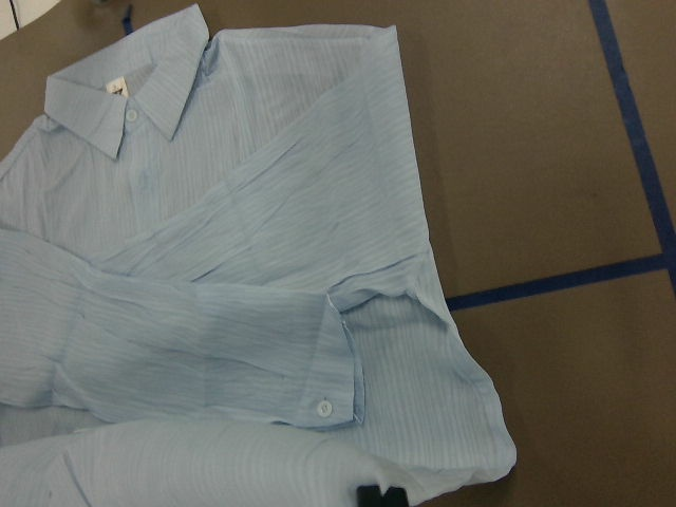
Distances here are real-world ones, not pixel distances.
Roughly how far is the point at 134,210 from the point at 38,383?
7.96 inches

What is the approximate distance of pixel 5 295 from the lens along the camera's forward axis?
51.7 cm

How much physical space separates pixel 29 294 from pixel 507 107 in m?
0.492

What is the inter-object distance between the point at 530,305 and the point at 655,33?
0.656 feet

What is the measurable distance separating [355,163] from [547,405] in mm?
224

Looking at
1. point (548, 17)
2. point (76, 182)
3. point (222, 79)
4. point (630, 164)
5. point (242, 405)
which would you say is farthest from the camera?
point (76, 182)

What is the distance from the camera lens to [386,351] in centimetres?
36.8

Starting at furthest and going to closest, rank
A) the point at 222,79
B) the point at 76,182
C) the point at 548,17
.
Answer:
the point at 76,182, the point at 222,79, the point at 548,17

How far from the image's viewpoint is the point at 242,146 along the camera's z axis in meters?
0.429

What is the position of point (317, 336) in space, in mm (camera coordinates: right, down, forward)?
(-17, 67, 388)

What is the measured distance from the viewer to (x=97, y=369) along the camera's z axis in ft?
1.512

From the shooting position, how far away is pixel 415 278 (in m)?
0.356

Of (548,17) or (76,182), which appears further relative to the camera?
(76,182)

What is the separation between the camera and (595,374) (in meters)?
0.319

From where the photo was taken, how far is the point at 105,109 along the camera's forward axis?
489 mm

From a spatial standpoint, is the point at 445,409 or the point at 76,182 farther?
the point at 76,182

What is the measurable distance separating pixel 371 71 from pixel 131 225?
265 millimetres

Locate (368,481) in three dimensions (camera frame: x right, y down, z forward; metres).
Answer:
(0.010, 0.078, 0.165)

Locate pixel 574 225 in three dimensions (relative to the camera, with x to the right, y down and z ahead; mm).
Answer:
(159, -18, 331)

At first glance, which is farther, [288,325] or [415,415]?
[288,325]

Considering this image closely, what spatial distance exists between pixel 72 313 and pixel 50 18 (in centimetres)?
32.6

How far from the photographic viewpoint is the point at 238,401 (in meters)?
0.408

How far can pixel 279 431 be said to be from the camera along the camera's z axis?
0.687 feet
